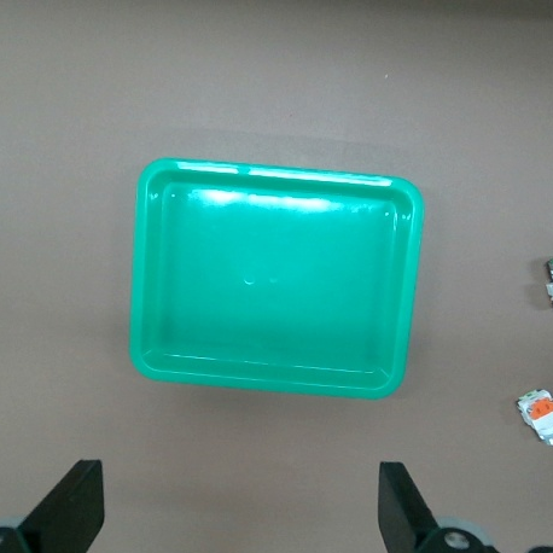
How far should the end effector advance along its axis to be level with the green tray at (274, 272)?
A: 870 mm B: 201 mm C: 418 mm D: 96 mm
C

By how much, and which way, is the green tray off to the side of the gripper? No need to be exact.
13 mm to the right

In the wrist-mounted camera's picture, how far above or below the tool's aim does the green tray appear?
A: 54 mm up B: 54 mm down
A

